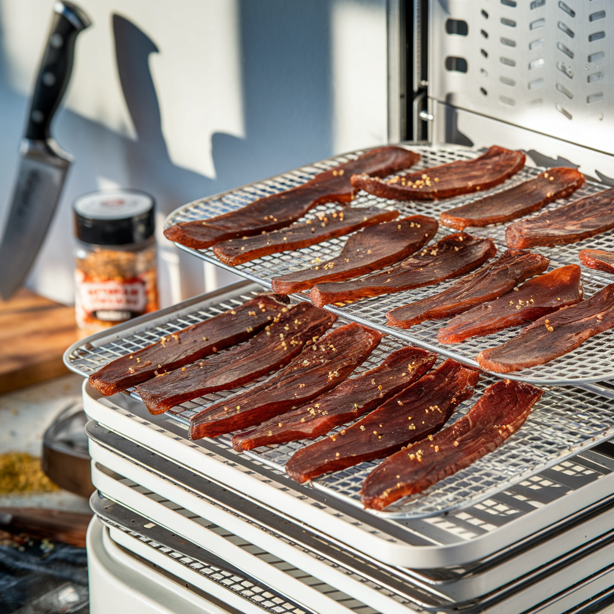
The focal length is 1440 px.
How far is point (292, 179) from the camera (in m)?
0.985
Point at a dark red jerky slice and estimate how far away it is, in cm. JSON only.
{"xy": [291, 201], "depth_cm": 93.0}
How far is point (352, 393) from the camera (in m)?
0.837
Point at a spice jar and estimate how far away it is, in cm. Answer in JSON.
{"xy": [113, 258], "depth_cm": 120.2}
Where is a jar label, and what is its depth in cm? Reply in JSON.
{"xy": [113, 299], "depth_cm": 119.5}
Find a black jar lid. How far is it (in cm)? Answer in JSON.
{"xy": [114, 216], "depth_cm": 117.2}
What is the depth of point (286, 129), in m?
1.119
